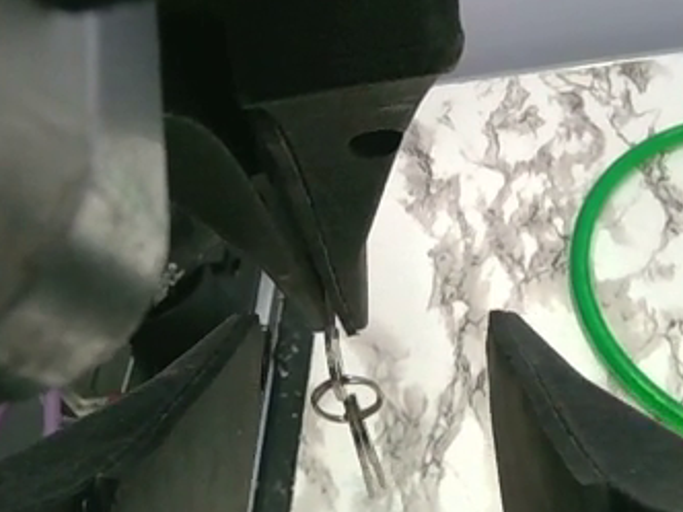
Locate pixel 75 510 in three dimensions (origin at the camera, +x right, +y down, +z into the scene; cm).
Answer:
(-2.1, 2.0, 6.8)

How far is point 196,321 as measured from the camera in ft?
1.58

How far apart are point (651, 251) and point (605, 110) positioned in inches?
5.52

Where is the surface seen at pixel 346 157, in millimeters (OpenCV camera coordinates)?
(1, -15, 122)

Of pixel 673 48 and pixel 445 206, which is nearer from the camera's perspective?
pixel 445 206

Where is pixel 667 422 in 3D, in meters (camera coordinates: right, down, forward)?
(0.165, 0.085, 0.401)

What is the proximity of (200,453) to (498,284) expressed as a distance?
1.334 ft

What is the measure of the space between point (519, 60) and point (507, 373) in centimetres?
60.1

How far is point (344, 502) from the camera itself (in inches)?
16.72

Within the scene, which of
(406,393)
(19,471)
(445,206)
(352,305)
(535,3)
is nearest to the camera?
(19,471)

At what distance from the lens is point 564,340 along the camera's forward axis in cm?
45.5

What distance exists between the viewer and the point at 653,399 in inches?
16.00

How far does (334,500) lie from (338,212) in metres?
0.32

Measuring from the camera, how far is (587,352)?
0.45m

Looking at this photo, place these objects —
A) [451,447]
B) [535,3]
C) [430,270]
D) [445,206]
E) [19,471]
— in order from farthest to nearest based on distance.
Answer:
[535,3], [445,206], [430,270], [451,447], [19,471]

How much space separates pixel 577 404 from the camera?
0.10 metres

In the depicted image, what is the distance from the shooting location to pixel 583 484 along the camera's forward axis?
69 mm

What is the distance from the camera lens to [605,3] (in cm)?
62.6

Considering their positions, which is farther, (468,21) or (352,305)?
(468,21)

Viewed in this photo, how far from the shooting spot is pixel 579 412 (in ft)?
0.30

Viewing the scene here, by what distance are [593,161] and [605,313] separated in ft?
0.43

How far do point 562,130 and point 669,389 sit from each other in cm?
22.3

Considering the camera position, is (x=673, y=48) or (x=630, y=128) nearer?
(x=630, y=128)
